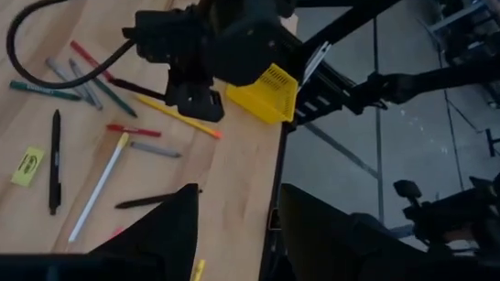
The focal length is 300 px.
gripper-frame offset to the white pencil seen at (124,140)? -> 0.153 m left, 0.089 m down, 0.335 m forward.
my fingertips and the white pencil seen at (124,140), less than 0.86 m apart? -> Yes.
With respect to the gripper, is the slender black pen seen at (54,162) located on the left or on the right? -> Left.
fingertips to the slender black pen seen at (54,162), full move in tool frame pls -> 0.225 m left, 0.095 m down, 0.263 m forward.
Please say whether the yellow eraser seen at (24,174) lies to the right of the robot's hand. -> No.
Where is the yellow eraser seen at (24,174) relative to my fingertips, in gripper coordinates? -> 0.253 m left, 0.102 m down, 0.240 m forward.
